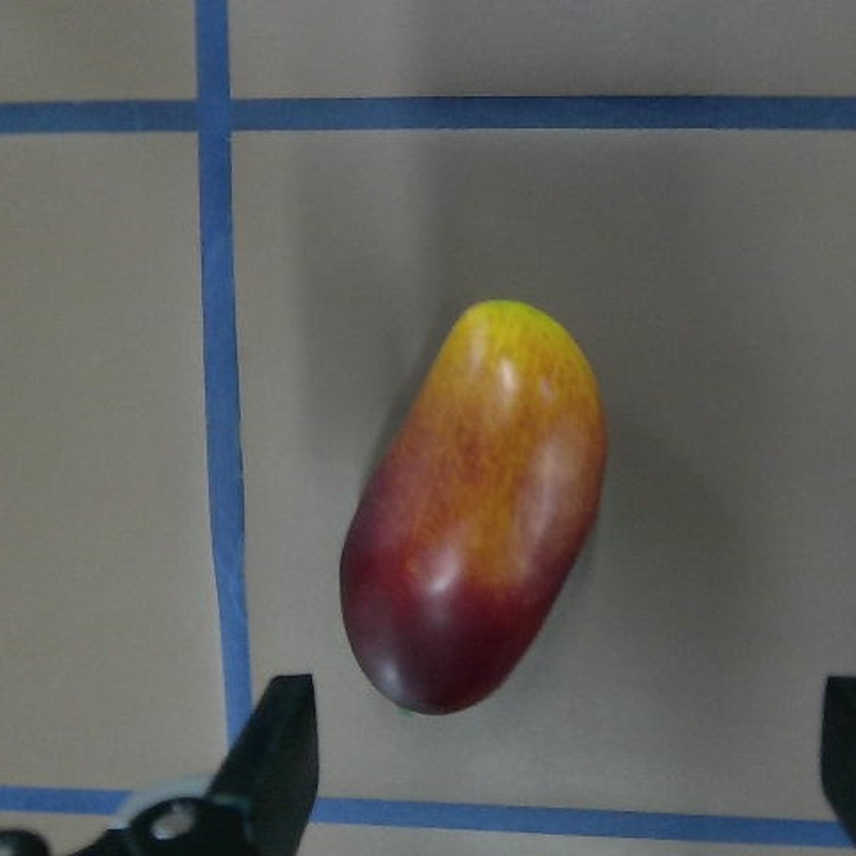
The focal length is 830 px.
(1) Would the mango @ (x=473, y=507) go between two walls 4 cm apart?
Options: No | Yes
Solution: No
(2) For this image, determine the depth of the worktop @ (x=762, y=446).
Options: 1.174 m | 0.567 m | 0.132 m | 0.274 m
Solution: 0.274 m
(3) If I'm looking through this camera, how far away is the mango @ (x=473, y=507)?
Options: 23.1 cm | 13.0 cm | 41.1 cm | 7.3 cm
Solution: 23.1 cm
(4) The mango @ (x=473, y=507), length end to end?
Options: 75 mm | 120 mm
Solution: 120 mm
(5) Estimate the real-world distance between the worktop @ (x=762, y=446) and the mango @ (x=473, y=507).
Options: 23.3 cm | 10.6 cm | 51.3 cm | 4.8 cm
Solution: 10.6 cm
